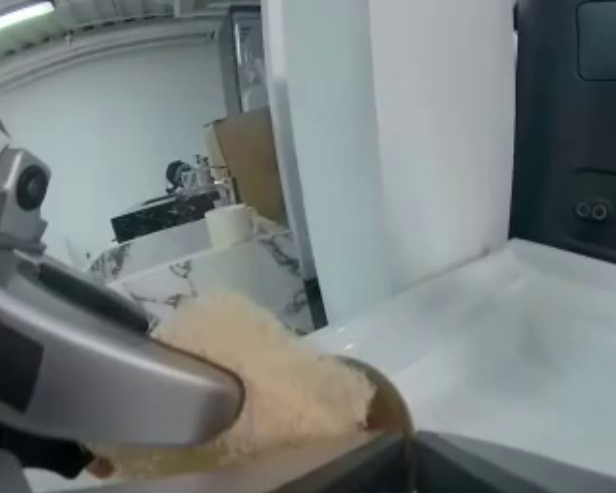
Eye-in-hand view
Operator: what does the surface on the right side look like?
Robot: It's a smooth, glossy white surface.
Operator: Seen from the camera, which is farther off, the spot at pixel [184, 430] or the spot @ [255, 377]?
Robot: the spot @ [255, 377]
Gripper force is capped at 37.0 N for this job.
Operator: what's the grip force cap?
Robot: 37.0 N
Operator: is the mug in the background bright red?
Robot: No, it's white or cream.
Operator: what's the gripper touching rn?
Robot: It's up against a fuzzy beige item, though I can't tell exactly what that is.
